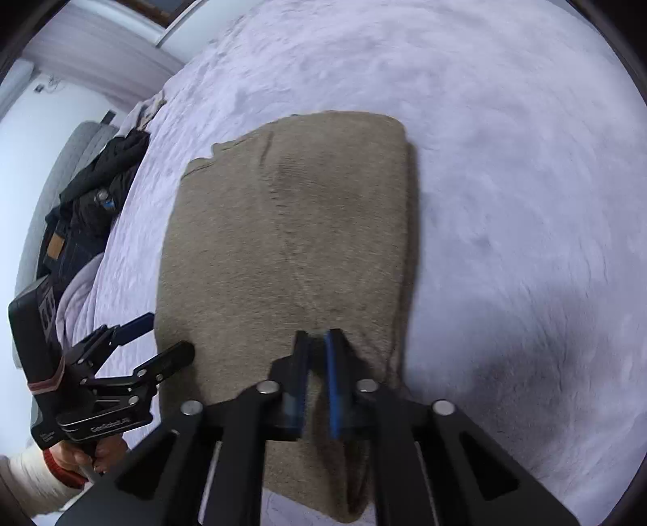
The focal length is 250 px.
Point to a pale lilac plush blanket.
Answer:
(526, 182)

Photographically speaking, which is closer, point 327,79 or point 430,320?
point 430,320

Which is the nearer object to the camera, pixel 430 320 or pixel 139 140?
pixel 430 320

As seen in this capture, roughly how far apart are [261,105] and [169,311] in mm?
246

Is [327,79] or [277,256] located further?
[327,79]

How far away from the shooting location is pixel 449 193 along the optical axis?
0.124 m

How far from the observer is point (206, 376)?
6.40 inches

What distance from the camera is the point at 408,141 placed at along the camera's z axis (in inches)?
5.65

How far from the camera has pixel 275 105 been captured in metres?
0.226

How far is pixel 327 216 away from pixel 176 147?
452 mm

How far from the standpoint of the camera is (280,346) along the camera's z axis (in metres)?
0.137

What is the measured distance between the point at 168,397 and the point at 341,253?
205 mm

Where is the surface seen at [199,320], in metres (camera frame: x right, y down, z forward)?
(-0.088, 0.032, 0.170)

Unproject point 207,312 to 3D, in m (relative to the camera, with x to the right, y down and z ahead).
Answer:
(-0.079, 0.025, 0.167)

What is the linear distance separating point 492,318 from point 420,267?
0.158 feet

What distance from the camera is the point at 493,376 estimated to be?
0.089 metres

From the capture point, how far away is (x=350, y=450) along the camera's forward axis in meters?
0.110

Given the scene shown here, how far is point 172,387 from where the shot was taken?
18.2cm
